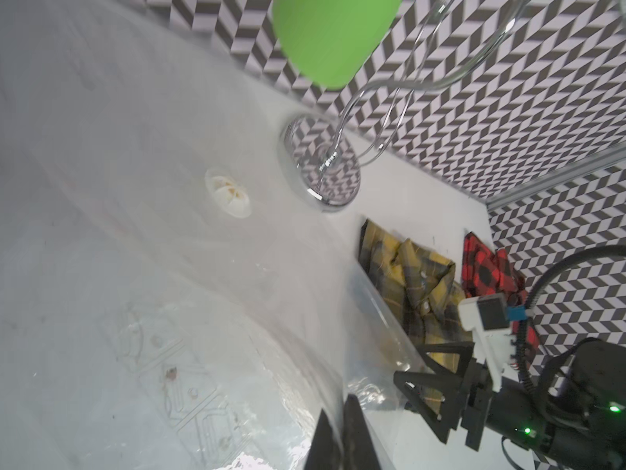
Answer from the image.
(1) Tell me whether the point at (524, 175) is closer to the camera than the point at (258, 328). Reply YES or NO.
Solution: NO
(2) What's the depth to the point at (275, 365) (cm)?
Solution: 31.6
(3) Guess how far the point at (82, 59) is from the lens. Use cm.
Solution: 29.1
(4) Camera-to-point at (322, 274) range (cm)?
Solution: 39.4
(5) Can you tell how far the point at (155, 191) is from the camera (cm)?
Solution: 29.1
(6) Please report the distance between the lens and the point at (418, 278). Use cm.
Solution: 46.5
